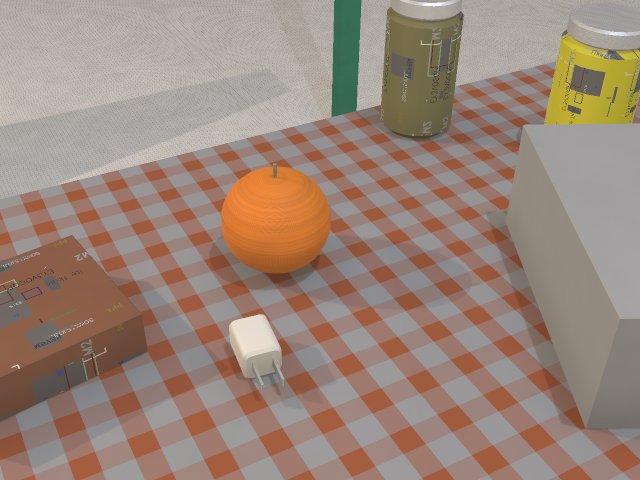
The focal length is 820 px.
Q1. From the viewpoint of this shot, is the plug located at 256,348 under 10 inches away? Reply YES or NO.
A1. NO

Q2. Give me the direct distance from the plug located at 256,348 to the jar located at 597,67. Roughly is fine. Use a full sentence.
A2. As the crow flies, the plug located at 256,348 to the jar located at 597,67 is 14 inches.

Q3. Range to the jar located at 597,67? Roughly is fine. Use a full sentence.
A3. From where the picture was taken, the jar located at 597,67 is about 25 inches away.

Q4. If you stretched a string from the point at 286,91 straight to the point at 225,260, how long would it be? Roughly is fine. Use a full sentence.
A4. The straight-line distance between the point at 286,91 and the point at 225,260 is 70 inches.

Q5. Is the point at 286,91 nearer than 120 inches to the camera or not? Reply YES or NO.
A5. YES

Q6. What's the range from the camera to the point at 230,326? Roughly is fine. Use a full sentence.
A6. The z-distance from the camera to the point at 230,326 is 20 inches.

Q7. Which is the far one, the point at 264,58 or the point at 507,163? Use a full sentence.
A7. Of the point at 264,58 and the point at 507,163, the more remote from the camera is the point at 264,58.

